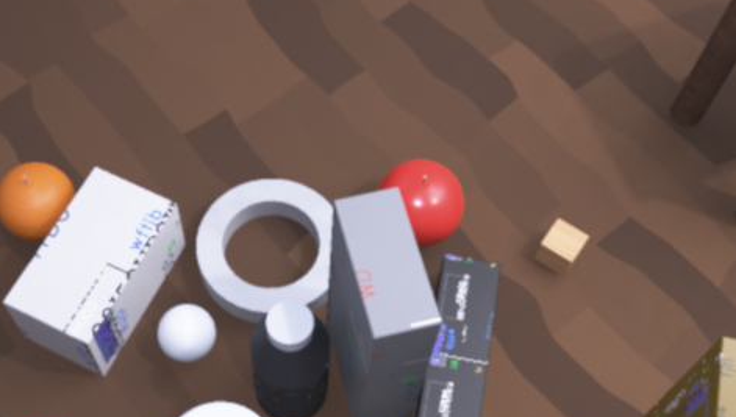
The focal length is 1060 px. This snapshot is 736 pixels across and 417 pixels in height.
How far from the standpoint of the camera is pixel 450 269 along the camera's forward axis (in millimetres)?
795

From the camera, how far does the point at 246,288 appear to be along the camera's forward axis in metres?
0.796

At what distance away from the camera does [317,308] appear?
81.7cm

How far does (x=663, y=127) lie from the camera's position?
91.6 centimetres

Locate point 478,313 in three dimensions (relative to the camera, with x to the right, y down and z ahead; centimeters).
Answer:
(8.1, 7.7, 77.9)

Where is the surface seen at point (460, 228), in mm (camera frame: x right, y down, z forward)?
(74, 17, 858)

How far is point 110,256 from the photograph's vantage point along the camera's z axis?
75.2cm

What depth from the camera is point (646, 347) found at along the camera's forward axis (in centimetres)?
81.9

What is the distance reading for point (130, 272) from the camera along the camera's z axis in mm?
747

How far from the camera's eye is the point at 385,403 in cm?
72.0

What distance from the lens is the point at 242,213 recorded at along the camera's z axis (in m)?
0.834
